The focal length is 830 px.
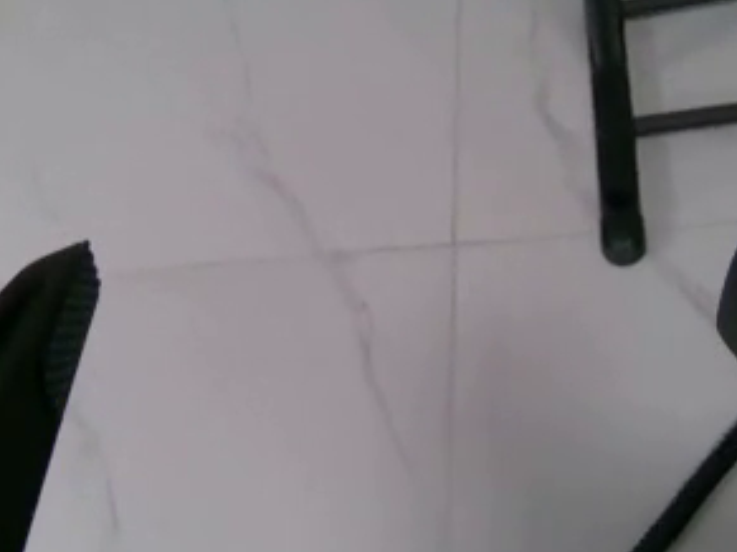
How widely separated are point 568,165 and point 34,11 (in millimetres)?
814

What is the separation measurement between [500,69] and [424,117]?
0.317ft

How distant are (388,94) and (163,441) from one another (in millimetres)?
457

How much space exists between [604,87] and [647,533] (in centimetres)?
42.3

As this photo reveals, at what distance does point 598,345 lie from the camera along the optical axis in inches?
30.30

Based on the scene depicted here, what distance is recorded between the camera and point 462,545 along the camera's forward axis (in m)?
0.744

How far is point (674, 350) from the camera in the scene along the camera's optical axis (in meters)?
0.747

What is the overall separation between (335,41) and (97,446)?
1.784ft

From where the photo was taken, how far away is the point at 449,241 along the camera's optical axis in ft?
2.799

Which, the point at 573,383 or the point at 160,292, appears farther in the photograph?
the point at 160,292

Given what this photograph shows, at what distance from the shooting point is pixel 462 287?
32.76 inches

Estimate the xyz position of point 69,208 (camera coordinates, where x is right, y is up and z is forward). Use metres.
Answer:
(-0.376, 0.085, 1.028)

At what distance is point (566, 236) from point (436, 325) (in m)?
0.153

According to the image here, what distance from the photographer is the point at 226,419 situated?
861 mm

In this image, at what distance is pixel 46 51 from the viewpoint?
1.144m

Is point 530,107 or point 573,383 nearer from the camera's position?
point 573,383

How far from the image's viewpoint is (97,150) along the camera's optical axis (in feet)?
3.443

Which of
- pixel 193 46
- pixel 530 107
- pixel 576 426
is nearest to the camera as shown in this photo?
pixel 576 426

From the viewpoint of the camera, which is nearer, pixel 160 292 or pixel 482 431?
pixel 482 431

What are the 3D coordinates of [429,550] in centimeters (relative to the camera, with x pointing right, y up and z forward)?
(5.5, -25.1, 75.2)

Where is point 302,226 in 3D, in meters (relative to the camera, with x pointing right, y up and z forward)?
(-0.073, 0.055, 0.914)

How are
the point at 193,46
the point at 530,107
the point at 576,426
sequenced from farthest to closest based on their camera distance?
the point at 193,46
the point at 530,107
the point at 576,426

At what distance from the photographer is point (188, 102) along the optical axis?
1.030 metres
